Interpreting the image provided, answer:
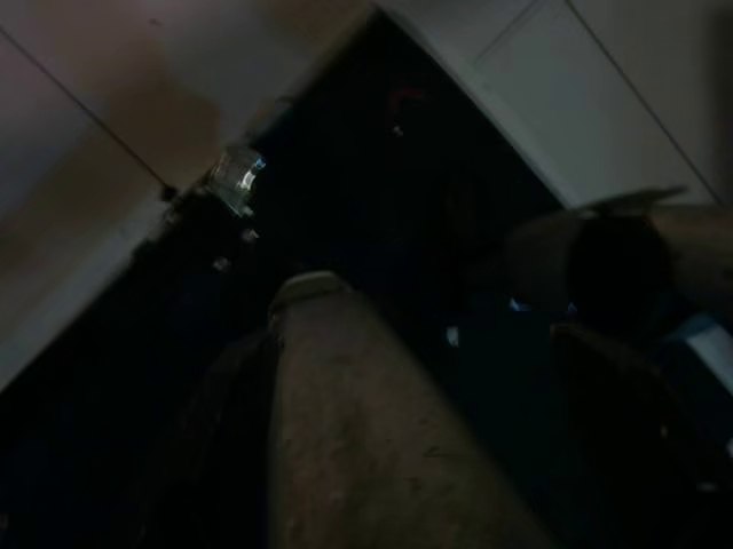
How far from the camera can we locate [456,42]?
63.1 centimetres

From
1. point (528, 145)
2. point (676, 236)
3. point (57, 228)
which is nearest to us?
point (676, 236)

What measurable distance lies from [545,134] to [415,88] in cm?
21.4

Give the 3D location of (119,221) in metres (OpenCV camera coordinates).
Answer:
(-0.288, -0.059, 0.534)

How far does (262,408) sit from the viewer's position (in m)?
0.097

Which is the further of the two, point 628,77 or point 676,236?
point 628,77

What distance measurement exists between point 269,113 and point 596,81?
493 mm

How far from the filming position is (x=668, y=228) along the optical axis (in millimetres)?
305

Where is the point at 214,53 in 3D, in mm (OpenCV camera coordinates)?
(-185, -260, 550)

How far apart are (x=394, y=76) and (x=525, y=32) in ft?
0.735

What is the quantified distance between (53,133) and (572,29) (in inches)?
27.79

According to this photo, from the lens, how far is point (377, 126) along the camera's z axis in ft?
1.940

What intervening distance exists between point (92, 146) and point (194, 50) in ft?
0.530

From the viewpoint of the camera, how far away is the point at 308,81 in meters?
0.571

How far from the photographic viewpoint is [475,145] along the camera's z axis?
635mm

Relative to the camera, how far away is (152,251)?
53.3 centimetres

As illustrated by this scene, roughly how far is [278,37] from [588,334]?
0.570 metres

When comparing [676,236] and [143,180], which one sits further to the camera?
[143,180]

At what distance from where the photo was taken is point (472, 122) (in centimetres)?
63.3

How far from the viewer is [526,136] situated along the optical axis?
2.196ft

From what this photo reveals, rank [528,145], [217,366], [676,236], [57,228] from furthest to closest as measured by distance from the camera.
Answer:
[528,145] > [57,228] > [676,236] > [217,366]

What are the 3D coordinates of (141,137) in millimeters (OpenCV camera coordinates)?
(-267, -157, 541)

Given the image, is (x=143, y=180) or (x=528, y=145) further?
(x=528, y=145)
